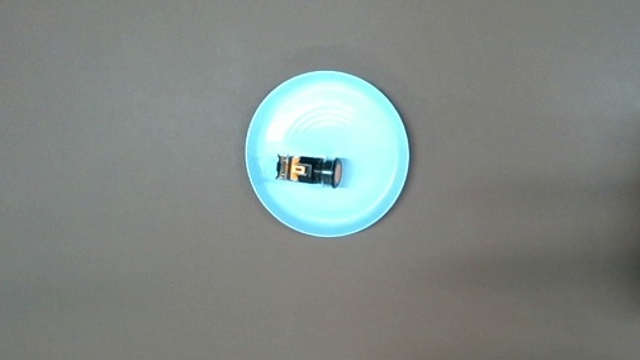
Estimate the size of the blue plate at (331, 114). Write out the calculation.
Real size ≈ 18.6 cm
Edge pixels: (327, 71), (327, 236)
Size in pixels = 236 - 71 = 165 px
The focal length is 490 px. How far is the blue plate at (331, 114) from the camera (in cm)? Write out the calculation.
Depth = focal length · real size / size in pixels = 490 · 18.6 / 165 = 55.2 cm
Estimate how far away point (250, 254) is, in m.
0.597
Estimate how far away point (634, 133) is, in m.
0.557
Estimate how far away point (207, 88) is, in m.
0.563
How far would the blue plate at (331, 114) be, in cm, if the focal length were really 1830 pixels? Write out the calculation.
Depth = focal length · real size / size in pixels = 1830 · 18.6 / 165 = 206.3 cm
